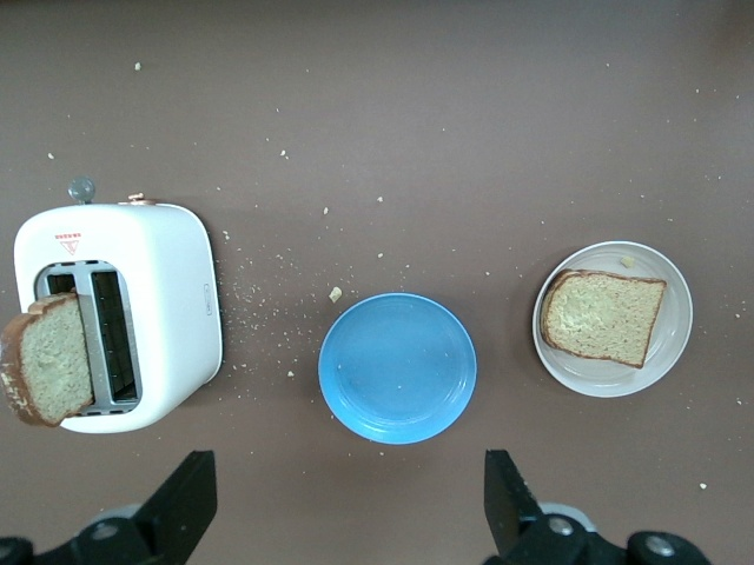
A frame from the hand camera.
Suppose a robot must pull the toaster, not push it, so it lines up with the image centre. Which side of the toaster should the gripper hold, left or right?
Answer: Right.
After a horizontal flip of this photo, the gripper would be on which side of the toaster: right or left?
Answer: Left.
